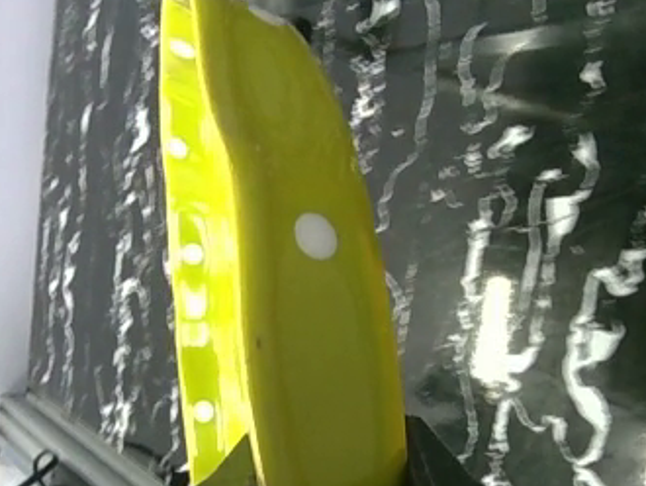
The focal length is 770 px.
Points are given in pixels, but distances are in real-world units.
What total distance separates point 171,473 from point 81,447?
0.18m

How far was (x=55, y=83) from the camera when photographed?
0.86m

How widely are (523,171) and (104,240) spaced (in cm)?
47.8

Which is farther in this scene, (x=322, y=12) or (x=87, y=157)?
(x=87, y=157)

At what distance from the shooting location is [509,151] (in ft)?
1.24

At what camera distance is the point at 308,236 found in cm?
10.8

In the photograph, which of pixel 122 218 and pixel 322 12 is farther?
pixel 122 218

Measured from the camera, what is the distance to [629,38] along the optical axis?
33.4 cm

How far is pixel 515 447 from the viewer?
35.8 cm

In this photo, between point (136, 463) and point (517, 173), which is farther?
point (136, 463)

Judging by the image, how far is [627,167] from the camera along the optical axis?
0.33 metres

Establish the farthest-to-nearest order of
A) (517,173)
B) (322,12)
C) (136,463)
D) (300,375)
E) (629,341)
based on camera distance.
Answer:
1. (136,463)
2. (322,12)
3. (517,173)
4. (629,341)
5. (300,375)

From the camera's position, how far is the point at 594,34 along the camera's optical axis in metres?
0.35

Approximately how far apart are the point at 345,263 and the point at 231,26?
4.5 centimetres

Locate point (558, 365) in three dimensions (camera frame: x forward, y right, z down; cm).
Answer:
(34.4, 10.8, 5.6)

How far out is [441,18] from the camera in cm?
42.2

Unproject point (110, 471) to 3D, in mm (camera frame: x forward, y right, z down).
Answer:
(704, -199, 213)

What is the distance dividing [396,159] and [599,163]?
0.423ft

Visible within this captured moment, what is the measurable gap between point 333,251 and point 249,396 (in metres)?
0.02

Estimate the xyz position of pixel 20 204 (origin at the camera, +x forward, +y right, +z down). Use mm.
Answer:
(933, -360, -43)

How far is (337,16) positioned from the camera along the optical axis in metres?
0.49

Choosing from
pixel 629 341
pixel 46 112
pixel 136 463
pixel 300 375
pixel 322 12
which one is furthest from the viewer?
pixel 46 112

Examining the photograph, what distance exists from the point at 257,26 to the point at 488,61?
286 mm
